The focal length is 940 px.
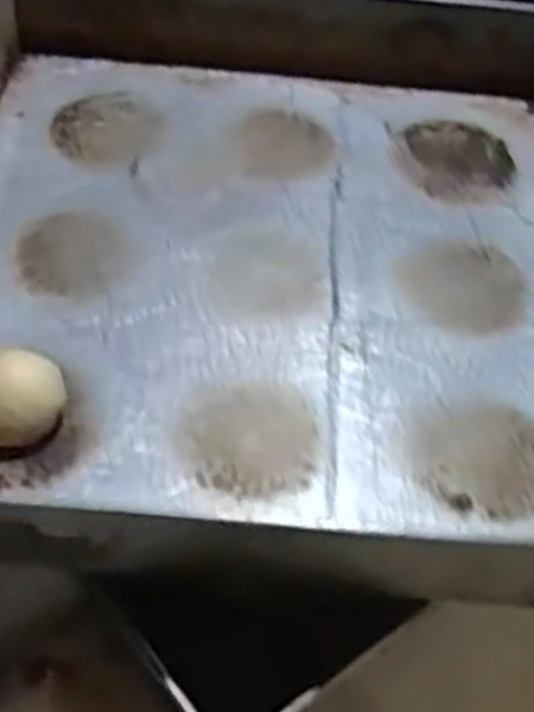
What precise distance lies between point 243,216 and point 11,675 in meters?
0.291

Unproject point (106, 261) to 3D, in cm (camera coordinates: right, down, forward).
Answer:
(-9.7, -5.8, 56.1)

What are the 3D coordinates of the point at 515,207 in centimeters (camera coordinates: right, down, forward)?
(16.5, -10.1, 62.1)

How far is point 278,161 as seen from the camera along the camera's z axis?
62.7 centimetres

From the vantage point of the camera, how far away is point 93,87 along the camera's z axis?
2.192 feet

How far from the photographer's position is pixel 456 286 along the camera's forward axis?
0.570m

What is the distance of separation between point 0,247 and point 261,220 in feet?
0.529

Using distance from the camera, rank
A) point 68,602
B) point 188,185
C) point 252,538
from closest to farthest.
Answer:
point 252,538, point 68,602, point 188,185

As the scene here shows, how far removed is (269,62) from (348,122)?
80mm

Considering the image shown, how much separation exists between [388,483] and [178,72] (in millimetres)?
367

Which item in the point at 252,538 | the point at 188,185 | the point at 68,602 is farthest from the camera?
the point at 188,185

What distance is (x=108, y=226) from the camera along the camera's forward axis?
581mm

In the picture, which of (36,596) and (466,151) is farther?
(466,151)

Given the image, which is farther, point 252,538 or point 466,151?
point 466,151

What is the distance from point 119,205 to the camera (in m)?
0.593

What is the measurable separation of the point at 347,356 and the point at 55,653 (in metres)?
0.215

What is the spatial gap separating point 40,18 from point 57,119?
0.090 m

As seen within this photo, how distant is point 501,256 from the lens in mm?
588

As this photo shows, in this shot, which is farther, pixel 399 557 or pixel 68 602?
pixel 68 602

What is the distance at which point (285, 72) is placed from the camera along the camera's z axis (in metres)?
0.692

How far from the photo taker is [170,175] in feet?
2.009

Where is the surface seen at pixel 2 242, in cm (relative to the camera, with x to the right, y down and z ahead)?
(-15.9, -6.9, 55.9)

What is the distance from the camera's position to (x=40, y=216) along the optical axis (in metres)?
0.579
